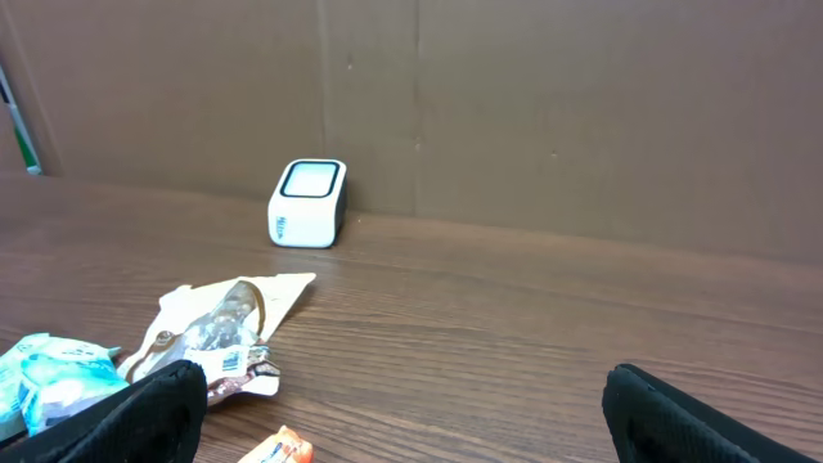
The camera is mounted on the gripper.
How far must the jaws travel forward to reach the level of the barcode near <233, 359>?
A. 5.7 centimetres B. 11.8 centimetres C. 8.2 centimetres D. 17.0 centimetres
D

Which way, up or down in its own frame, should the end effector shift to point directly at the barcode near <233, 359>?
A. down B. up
A

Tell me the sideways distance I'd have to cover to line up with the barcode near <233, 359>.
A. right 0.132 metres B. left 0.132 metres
B

